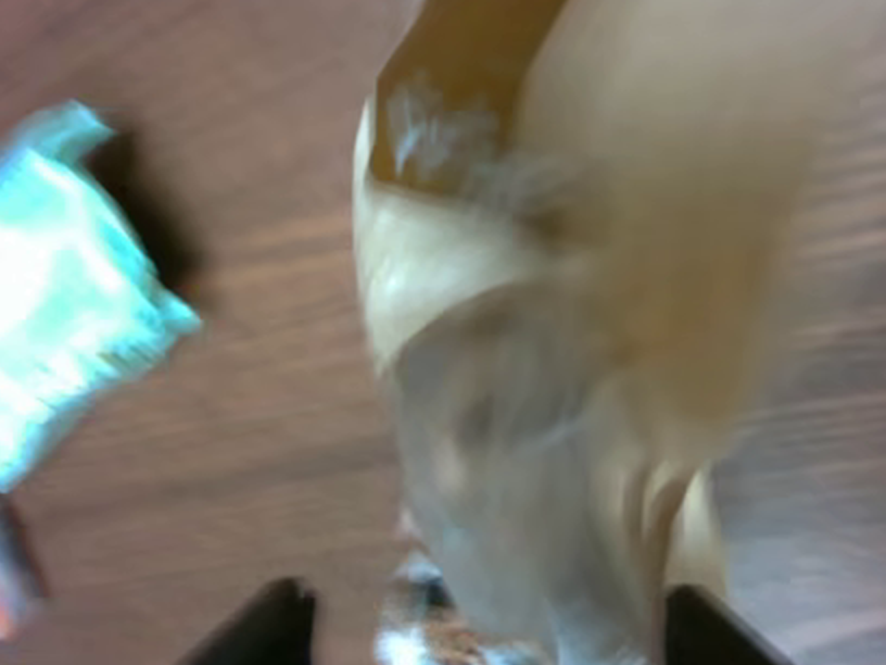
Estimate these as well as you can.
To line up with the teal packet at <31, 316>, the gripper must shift left.
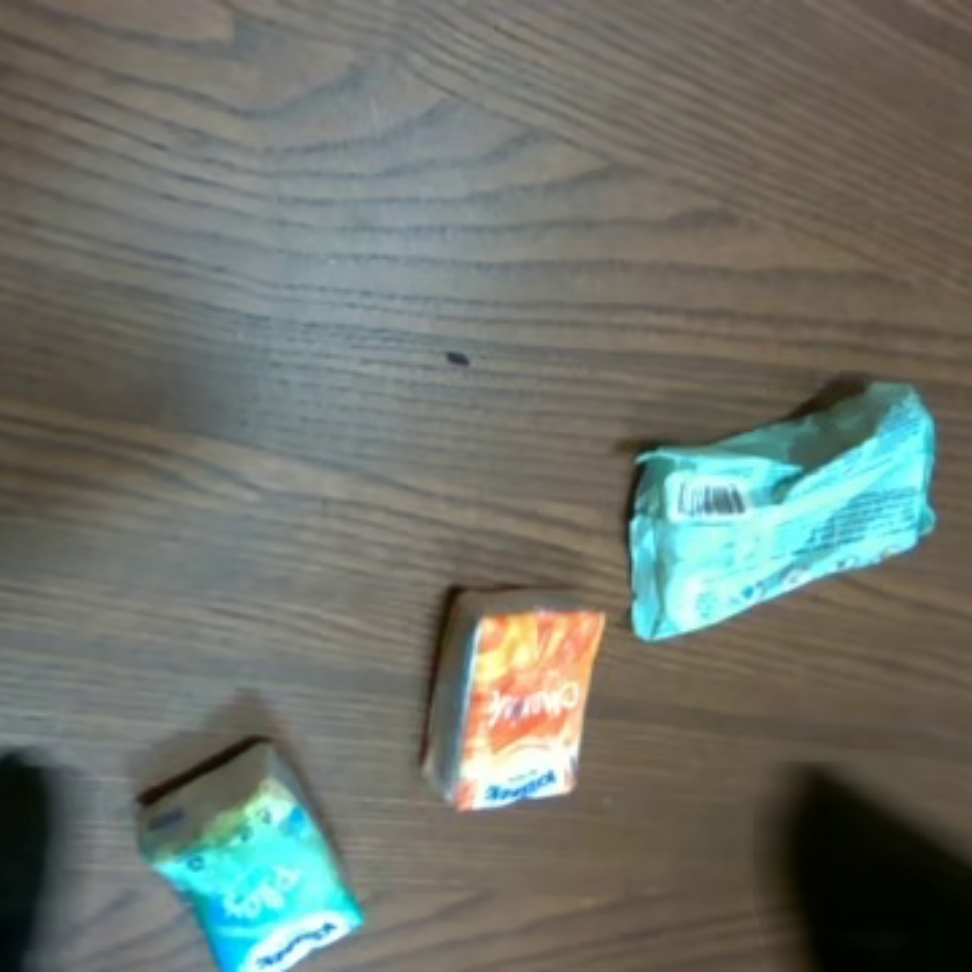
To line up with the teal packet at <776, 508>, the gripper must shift right.
